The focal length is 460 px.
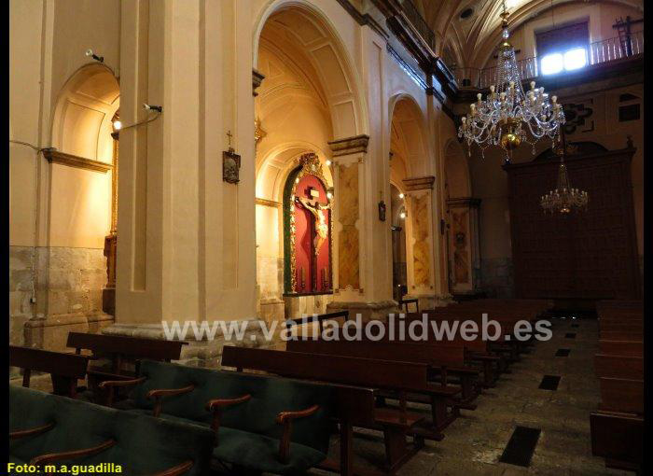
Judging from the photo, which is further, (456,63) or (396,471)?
(456,63)

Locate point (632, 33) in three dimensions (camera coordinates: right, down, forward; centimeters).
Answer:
(917, -614, 1391)

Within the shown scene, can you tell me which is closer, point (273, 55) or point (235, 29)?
point (235, 29)

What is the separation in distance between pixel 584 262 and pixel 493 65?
7.51 meters

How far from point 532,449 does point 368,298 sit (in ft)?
17.4

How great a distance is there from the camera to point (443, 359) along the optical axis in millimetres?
3979

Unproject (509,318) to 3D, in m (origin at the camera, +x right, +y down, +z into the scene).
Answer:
(2.66, 1.17, 6.72)

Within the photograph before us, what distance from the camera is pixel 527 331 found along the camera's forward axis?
775 cm

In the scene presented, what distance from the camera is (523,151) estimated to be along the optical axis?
14.9 meters

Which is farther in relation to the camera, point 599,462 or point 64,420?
point 599,462

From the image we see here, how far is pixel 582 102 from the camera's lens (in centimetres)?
1405

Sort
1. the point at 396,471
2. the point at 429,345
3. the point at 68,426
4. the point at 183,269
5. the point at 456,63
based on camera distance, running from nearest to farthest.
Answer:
1. the point at 68,426
2. the point at 396,471
3. the point at 429,345
4. the point at 183,269
5. the point at 456,63

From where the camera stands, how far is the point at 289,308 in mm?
13039

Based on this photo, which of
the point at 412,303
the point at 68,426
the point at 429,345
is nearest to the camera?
the point at 68,426

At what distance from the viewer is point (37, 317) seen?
623 centimetres

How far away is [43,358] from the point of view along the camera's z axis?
3.60 meters

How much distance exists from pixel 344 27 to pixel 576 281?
9.88 m

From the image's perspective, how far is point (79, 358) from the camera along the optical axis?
3244 mm

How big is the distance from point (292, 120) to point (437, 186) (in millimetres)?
4213

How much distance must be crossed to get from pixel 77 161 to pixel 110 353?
3.49 meters

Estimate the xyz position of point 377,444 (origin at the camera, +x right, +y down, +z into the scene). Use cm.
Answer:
(38, 155, 349)

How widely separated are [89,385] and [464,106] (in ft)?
45.0

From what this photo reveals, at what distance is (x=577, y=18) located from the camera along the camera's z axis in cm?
1499
